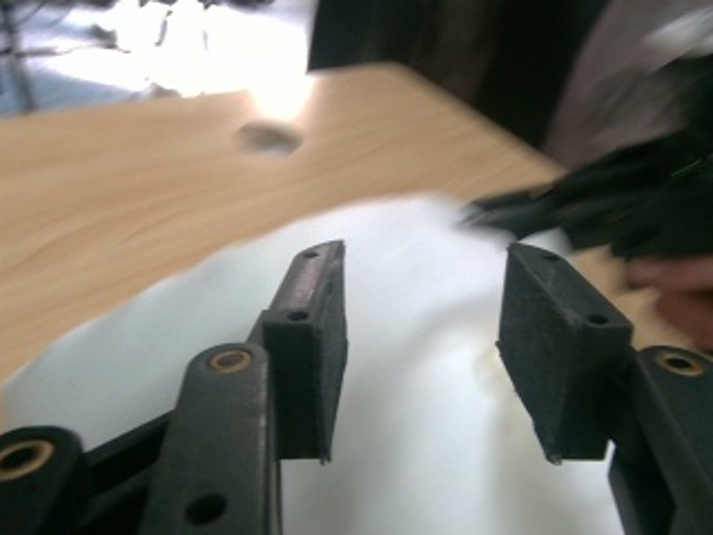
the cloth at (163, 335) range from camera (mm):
170
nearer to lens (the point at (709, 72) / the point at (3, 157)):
point at (709, 72)
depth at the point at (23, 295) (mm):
241
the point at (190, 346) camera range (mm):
167
